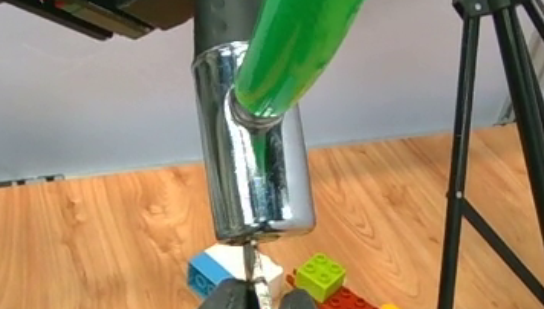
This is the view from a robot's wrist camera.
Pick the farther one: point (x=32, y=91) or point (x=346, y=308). point (x=32, y=91)
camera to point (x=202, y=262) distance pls approx. 57 cm
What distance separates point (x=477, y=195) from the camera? approx. 75 cm
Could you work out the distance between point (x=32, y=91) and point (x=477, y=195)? approx. 50 cm
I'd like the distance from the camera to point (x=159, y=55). approx. 72 cm
